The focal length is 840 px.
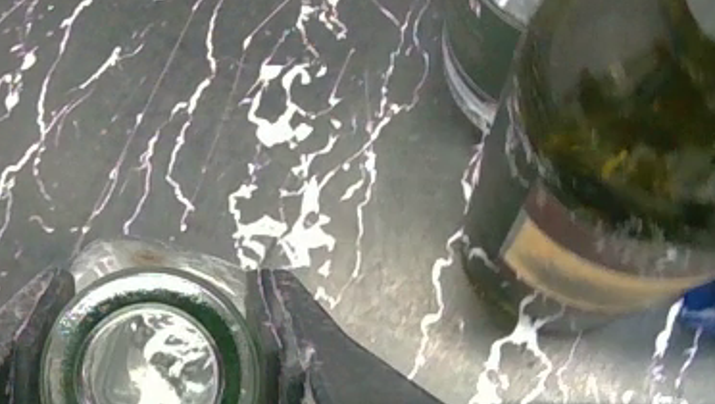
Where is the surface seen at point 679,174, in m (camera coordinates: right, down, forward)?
(0.062, -0.006, 0.177)

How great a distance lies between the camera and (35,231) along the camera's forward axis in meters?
0.379

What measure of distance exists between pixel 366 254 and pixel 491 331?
0.060m

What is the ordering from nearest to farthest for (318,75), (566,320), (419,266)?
(566,320) → (419,266) → (318,75)

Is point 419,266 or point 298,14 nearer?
point 419,266

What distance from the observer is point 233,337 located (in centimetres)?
12.4

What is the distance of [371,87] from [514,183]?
175 millimetres

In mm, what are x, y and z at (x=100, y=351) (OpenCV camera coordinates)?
(-38, 22, 120)

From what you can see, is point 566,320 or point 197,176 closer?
point 566,320

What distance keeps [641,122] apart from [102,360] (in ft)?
0.373

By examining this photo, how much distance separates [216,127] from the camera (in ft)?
1.269

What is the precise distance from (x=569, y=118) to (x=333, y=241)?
199 mm

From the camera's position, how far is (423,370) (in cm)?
35.6

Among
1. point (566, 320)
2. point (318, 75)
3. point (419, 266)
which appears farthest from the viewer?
point (318, 75)

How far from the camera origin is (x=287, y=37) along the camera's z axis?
1.300 feet

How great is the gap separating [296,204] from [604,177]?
0.206 metres

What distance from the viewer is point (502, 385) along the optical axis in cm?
35.4

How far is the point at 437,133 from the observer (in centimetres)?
38.1

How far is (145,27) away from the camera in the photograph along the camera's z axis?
40.1 centimetres

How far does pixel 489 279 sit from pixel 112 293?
222mm

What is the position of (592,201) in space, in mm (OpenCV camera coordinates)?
(50, 0, 192)

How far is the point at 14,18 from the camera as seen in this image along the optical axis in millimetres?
407

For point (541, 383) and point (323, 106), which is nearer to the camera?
point (541, 383)
